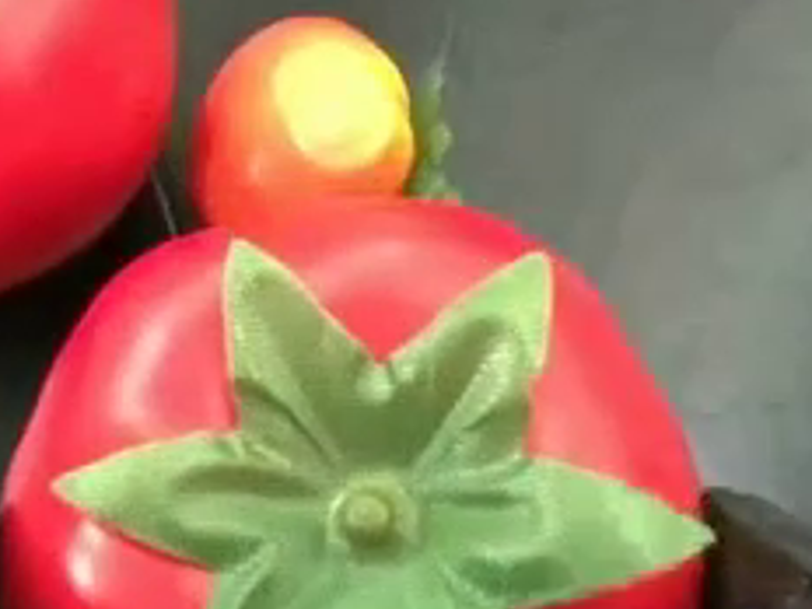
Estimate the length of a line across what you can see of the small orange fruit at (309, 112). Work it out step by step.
True size ≈ 2.5 cm
Endpoints: (198, 132), (408, 96)
Size in pixels = sqrt((408 - 198)^2 + (132 - 96)^2) = 213 px
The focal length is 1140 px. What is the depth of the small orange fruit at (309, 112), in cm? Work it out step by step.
Distance from the camera = focal length * true size / size in pixels = 1140 * 2.5 / 213 = 13.4 cm
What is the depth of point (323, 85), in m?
0.13
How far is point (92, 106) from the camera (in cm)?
12.3
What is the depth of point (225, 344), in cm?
9.9
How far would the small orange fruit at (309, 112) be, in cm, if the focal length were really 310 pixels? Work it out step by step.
Distance from the camera = focal length * true size / size in pixels = 310 * 2.5 / 213 = 3.6 cm
